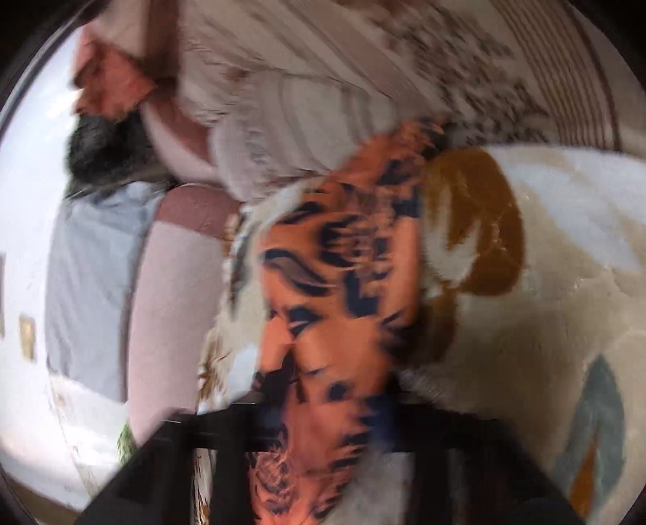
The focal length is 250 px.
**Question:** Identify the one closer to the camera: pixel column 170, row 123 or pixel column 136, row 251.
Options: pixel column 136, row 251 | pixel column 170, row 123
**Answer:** pixel column 170, row 123

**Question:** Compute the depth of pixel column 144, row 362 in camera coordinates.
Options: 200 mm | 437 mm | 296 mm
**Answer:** 437 mm

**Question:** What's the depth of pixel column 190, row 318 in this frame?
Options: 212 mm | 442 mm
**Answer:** 442 mm

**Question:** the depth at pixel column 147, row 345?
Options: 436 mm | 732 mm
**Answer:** 436 mm

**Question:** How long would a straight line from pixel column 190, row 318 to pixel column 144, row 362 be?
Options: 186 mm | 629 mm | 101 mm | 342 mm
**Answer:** 186 mm

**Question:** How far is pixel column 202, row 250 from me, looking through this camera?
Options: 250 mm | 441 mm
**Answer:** 441 mm

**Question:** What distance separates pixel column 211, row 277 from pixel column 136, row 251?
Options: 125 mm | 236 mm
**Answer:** 236 mm

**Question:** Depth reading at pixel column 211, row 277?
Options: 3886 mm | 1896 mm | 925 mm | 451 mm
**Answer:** 451 mm

